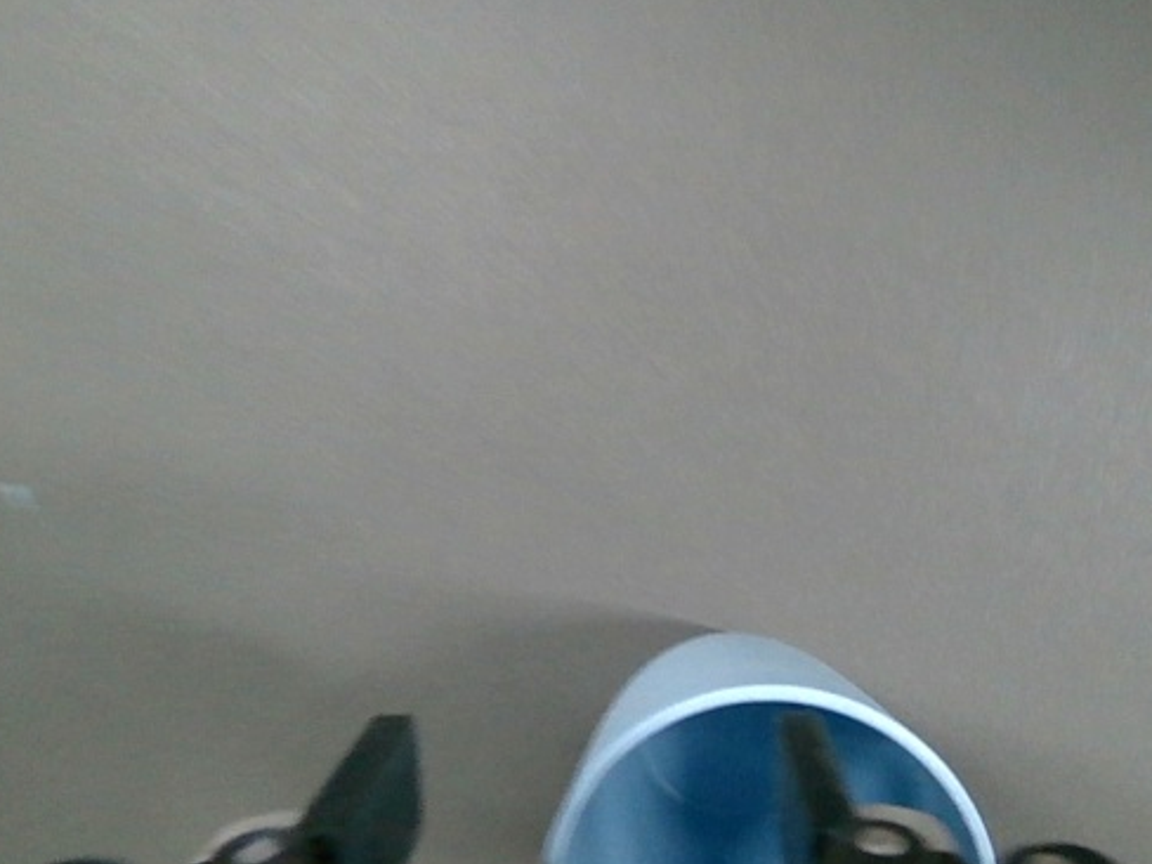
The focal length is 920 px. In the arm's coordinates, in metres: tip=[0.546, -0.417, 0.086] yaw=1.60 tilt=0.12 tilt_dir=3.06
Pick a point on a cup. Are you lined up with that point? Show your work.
Cup: pixel (709, 737)
Where the gripper would land: (600, 770)
Gap right in the picture ~ 0.027 m
Gap up in the picture ~ -0.017 m (measured parallel to the ground, though from here the point appears above the landing spot)
Picture right, in the arm's axes = (cos(yaw), sin(yaw)) = (cos(1.60), sin(1.60)) = (-0.029, 1.000)
Picture up, in the arm's axes = (-sin(yaw), cos(yaw)) = (-1.000, -0.029)
Move = gap right * picture right + gap up * picture up = 0.027 * (-0.029, 1.000) + (-0.017) * (-1.000, -0.029) = (0.016, 0.027) m
Goal = tip + move = (0.546, -0.417) + (0.016, 0.027) = (0.562, -0.390) m
Length of the move = sqrt(0.016**2 + 0.027**2) = 0.031 m
Lined up (within 0.02 m)? 0.031 >= 0.02, so no
